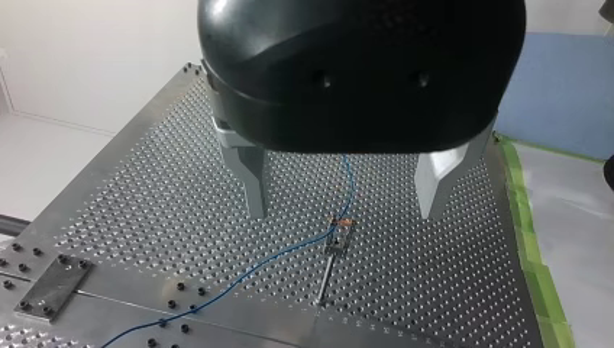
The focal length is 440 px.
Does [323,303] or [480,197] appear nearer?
[323,303]

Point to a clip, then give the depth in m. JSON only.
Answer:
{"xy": [339, 237], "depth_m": 0.625}

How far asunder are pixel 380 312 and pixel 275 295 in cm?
15.4

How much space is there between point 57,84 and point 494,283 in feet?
6.086

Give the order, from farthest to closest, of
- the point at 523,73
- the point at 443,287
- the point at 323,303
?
the point at 523,73 > the point at 443,287 > the point at 323,303

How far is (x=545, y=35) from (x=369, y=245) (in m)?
1.029

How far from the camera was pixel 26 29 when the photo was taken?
1701mm

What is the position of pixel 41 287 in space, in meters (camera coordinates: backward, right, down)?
(-0.583, -0.358, 0.132)

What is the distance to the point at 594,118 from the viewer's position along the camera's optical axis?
119.9cm

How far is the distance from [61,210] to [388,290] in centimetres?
52.8

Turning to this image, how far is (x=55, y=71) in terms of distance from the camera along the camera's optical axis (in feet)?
5.905

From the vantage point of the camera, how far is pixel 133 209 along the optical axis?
0.724 metres

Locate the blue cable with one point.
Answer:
[239,280]

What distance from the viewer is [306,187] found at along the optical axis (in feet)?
2.743

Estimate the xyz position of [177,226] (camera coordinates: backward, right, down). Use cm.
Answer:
(-70.9, -21.7, 6.3)

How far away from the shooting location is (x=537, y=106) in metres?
1.237

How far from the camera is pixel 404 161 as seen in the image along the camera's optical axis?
3.147 feet

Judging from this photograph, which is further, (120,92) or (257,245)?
(120,92)

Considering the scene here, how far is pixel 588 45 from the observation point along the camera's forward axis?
51.55 inches
